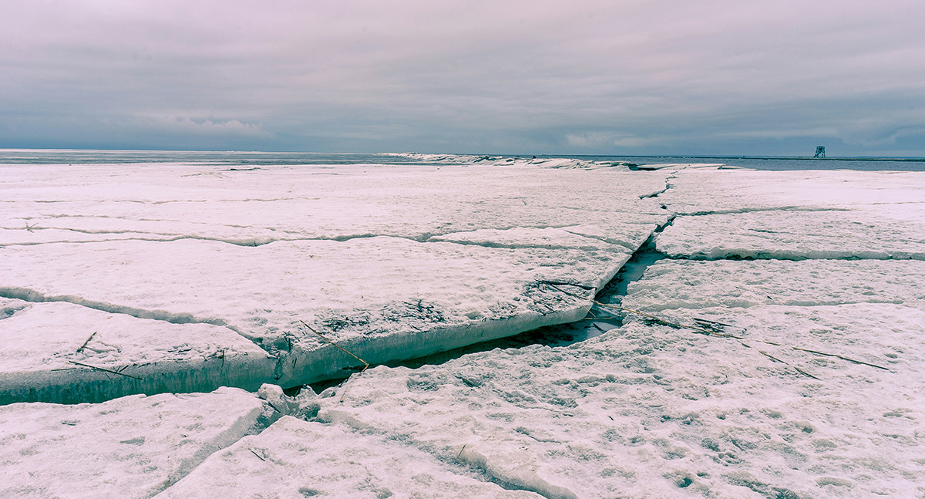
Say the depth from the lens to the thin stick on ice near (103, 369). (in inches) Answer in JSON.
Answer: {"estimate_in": 108.8}
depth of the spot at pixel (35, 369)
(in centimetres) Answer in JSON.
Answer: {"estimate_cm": 271.0}
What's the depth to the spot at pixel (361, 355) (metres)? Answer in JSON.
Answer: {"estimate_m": 3.209}
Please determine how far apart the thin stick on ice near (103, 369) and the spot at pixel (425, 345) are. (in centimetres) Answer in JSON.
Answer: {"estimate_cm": 173.7}
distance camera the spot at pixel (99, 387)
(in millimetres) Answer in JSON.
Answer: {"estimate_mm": 2756}
